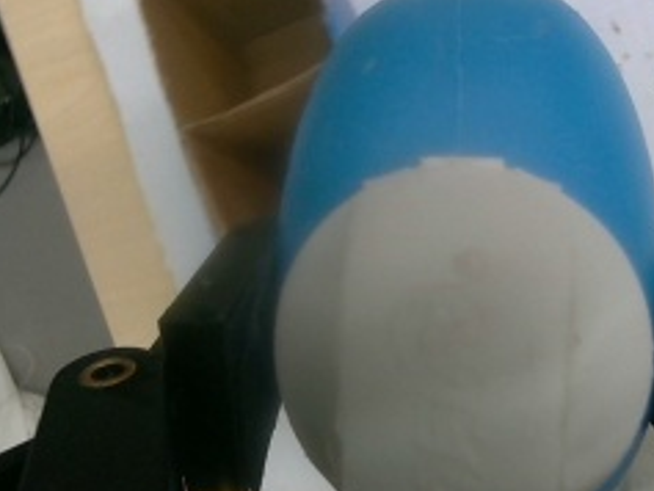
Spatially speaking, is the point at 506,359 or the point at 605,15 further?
the point at 605,15

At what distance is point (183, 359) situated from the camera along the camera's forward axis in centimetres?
7.6

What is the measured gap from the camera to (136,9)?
532mm

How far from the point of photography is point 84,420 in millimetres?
69

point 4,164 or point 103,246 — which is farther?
point 4,164

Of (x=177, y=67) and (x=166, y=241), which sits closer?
(x=177, y=67)

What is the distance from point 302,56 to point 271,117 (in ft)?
0.461

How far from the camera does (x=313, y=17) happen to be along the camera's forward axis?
0.477m

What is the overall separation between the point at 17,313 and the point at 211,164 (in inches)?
47.68

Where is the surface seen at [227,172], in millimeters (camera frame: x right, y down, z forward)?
(-59, -44, 371)

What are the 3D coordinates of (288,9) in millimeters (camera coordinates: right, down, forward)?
(-28, -179, 457)

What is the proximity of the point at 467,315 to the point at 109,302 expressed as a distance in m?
0.557

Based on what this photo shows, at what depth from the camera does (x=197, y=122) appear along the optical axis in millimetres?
339

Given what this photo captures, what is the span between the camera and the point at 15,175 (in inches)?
53.96

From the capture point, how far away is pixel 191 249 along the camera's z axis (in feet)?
1.744

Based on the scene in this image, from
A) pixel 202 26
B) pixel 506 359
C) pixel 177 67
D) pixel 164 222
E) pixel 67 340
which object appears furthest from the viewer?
pixel 67 340

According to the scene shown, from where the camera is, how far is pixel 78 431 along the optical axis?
0.067m

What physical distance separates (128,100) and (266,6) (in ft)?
0.541

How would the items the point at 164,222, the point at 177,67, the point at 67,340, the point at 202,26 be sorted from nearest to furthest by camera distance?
the point at 177,67, the point at 202,26, the point at 164,222, the point at 67,340

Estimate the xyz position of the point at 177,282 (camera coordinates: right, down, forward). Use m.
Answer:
(-0.128, 0.032, 0.543)

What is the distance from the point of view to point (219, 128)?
0.352 m

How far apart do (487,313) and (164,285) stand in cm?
51.8

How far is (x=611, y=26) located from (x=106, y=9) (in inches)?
16.57
